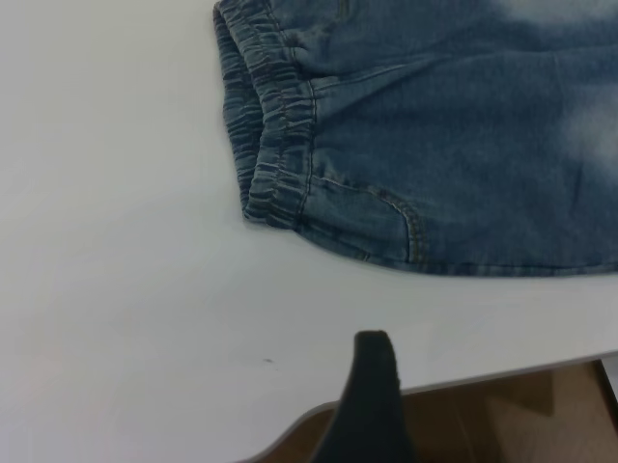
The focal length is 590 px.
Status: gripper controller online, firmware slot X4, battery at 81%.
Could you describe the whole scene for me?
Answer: A folded blue garment with visible stitching lies on a plain white surface, running off the top and right of the view. Below the edge of the surface there is a brown area, and a dark, out-of-focus shape pokes up from the bottom.
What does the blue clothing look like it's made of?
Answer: It looks like it's made of denim.
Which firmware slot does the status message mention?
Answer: Slot X4.
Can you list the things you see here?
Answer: I see a folded piece of blue clothing on a white surface, a dark blurry shape at the bottom, and a brown area below the surface's edge.
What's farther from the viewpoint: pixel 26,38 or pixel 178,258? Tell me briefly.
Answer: Seen from the camera, of pixel 26,38 and pixel 178,258 the further one is pixel 26,38.
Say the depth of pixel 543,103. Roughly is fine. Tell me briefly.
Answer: The depth of pixel 543,103 is 16 inches.
